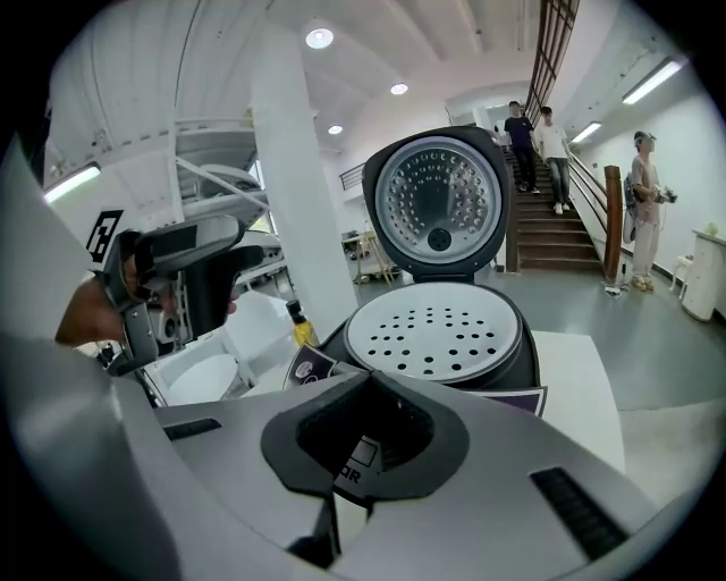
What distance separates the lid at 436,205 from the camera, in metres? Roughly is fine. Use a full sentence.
From the lens, the lid at 436,205 is about 0.30 m away.
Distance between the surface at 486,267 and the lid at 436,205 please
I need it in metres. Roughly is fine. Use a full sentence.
The real-world distance between the surface at 486,267 and the lid at 436,205 is approximately 2.36 m.
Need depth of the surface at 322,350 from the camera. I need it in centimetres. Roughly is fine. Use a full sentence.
The camera is separated from the surface at 322,350 by 21 cm.
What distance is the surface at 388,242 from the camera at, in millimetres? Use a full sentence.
The range from the camera to the surface at 388,242 is 359 mm.
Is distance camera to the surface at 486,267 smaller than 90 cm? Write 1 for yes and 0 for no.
0
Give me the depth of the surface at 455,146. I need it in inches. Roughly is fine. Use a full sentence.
Seen from the camera, the surface at 455,146 lies at a depth of 8 in.
